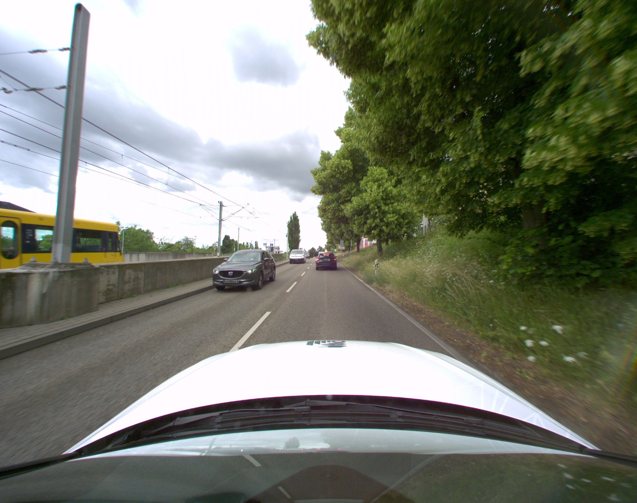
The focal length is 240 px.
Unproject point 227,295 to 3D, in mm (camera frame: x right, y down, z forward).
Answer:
(-3505, 1635, 8717)

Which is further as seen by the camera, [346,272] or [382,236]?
[346,272]

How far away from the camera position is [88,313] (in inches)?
217

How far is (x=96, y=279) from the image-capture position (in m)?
5.79

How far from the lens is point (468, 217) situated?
262 inches

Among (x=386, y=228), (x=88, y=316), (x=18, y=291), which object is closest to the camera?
(x=18, y=291)

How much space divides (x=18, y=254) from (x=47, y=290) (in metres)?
10.2

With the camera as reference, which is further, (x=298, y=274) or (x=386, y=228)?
(x=298, y=274)

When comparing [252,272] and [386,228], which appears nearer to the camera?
[252,272]

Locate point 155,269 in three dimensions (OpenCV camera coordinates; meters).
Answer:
(-5.91, 0.68, 8.41)

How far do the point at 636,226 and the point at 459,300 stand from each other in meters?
2.73

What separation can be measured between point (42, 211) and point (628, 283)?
61.5ft

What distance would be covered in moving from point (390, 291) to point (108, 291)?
28.2 ft

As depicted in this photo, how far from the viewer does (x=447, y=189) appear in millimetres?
4561

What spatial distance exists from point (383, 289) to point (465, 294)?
12.5ft

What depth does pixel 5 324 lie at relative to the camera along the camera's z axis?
442 cm

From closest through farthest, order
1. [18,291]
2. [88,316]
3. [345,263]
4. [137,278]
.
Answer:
[18,291] → [88,316] → [137,278] → [345,263]

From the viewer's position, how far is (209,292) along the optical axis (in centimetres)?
930

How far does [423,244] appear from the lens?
13.9m

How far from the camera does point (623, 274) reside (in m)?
3.73

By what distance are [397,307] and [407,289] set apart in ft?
6.53

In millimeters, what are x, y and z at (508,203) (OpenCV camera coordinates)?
(3172, -792, 4072)

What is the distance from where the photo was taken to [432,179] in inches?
186
